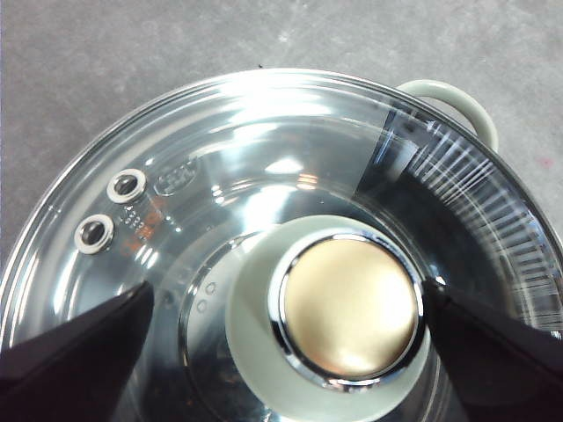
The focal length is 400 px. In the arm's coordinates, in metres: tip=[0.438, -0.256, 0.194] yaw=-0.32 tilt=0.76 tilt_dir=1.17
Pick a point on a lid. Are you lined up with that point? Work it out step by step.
Lid: pixel (169, 202)
Spot straight below the gripper: (287, 292)
Error right in the picture: about -0.057 m
Error up in the picture: about 0.056 m
Picture right, in the arm's axes = (cos(yaw), sin(yaw)) = (cos(-0.32), sin(-0.32)) = (0.949, -0.315)
Picture up, in the arm's axes = (-sin(yaw), cos(yaw)) = (0.315, 0.949)
Move = error right * picture right + error up * picture up = -0.057 * (0.949, -0.315) + 0.056 * (0.315, 0.949) = (-0.036, 0.071) m
New position = tip + move = (0.438, -0.256) + (-0.036, 0.071) = (0.402, -0.185) m
Length of the move = sqrt((-0.036)^2 + 0.071^2) = 0.080 m
Lined up (within 0.02 m)? 0.080 >= 0.02, so no
